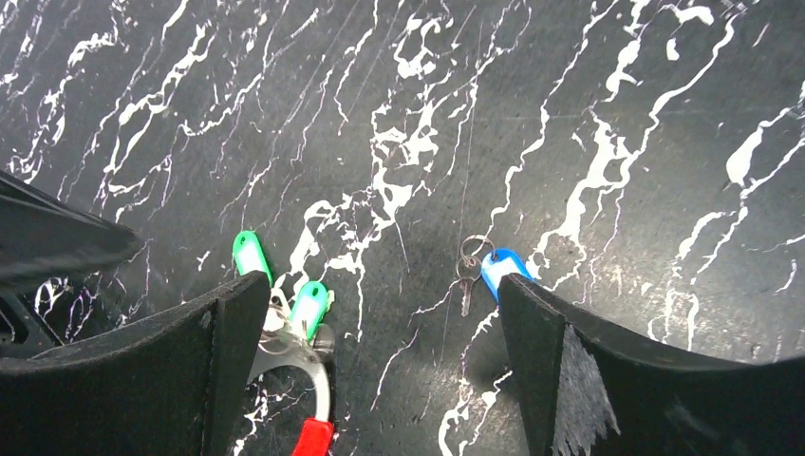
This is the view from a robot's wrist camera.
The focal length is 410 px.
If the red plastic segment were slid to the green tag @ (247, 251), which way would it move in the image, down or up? Up.
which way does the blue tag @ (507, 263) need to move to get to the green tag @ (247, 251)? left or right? Left.
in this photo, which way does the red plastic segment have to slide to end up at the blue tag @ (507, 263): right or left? Right.
